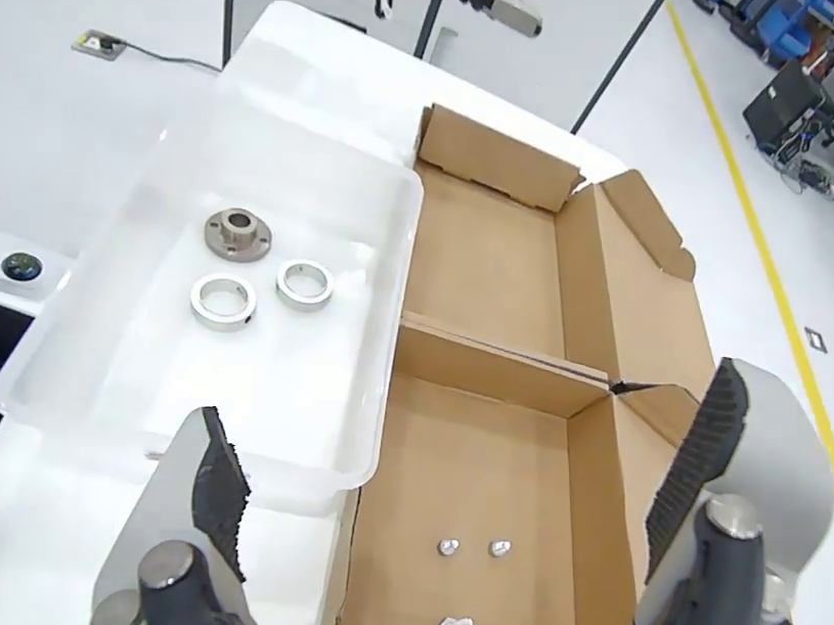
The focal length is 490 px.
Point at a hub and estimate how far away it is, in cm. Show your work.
Position in the image: (235, 230)
Endpoints: (237, 208), (237, 262)
Size in the image = 262 - 208 = 54 px
Physical size ≈ 4.9 cm
Distance = focal length × physical size / size in the image = 490 × 4.9 / 54 = 44.5 cm
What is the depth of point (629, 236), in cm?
69.0
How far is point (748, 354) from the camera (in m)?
2.025
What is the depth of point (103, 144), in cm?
120.4
